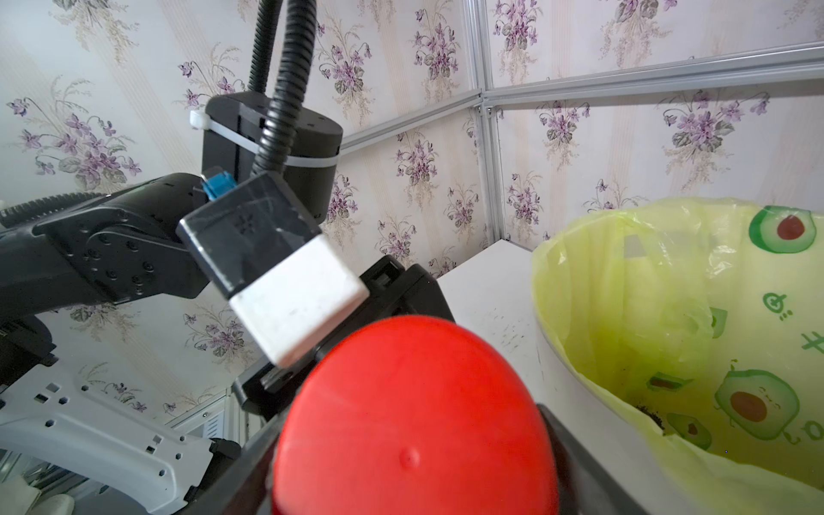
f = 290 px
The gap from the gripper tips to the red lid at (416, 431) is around 35 mm.
